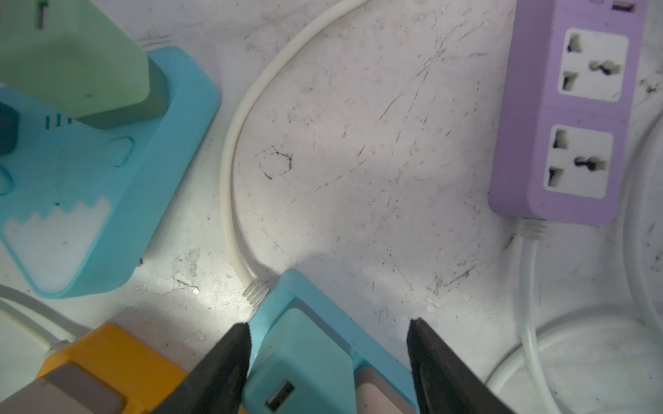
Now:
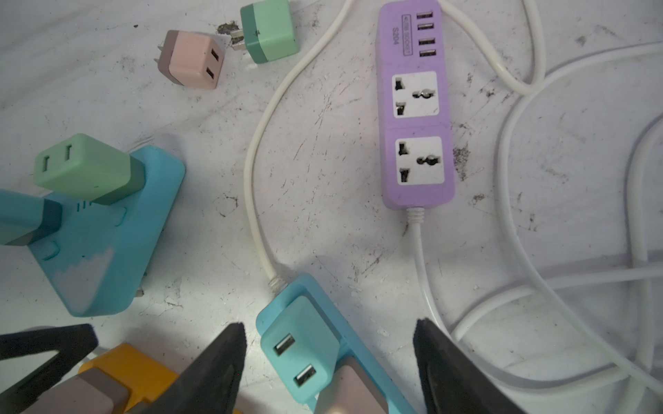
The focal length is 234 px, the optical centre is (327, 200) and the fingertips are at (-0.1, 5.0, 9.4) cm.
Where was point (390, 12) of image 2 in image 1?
out of view
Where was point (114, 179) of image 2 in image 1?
[124, 90]
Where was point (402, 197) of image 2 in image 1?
[545, 206]
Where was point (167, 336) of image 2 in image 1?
[174, 323]
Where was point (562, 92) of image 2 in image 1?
out of view
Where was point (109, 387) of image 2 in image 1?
[91, 394]
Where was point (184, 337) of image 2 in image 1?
[197, 327]
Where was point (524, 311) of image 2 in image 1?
[621, 358]
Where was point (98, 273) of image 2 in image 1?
[86, 235]
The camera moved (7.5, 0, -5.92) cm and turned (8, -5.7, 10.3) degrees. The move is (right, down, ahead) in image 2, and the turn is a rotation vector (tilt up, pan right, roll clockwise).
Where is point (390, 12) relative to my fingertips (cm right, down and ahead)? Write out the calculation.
Same point in image 1: out of view, so can't triangulate
Estimated depth ~ 19.2 cm
Right of the camera ~ 5.2 cm
Down from the camera ~ -14.4 cm
Offset = (right, down, depth) - fingertips = (5.2, -14.4, 19.2) - (-0.1, 5.0, 9.4) = (5.3, -19.4, 9.8) cm
Is that point where the fingertips would close? no
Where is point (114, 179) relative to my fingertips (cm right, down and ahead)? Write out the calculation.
Same point in image 1: (124, 90)
Lens distortion: small
With the camera's turn undone = (124, 90) rotated by (-8, 5.7, -10.3) degrees = (157, 165)
Parallax in x = 157 - 114 = 43 px
Pixels from centre = 157 - 327 = -170 px
Depth = (focal length * move right - pixels from centre * move ahead) / parallax = (234 * 7.5 - (-170) * (-5.92)) / 43 = (1755 - 1006.4) / 43 = 748.6 / 43 = 17.4 cm
Right of the camera ~ -15.9 cm
Down from the camera ~ -1.4 cm
Offset = (right, down, depth) - fingertips = (-15.9, -1.4, 17.4) - (-0.1, 5.0, 9.4) = (-15.8, -6.4, 8.0) cm
Is that point where the fingertips would close? no
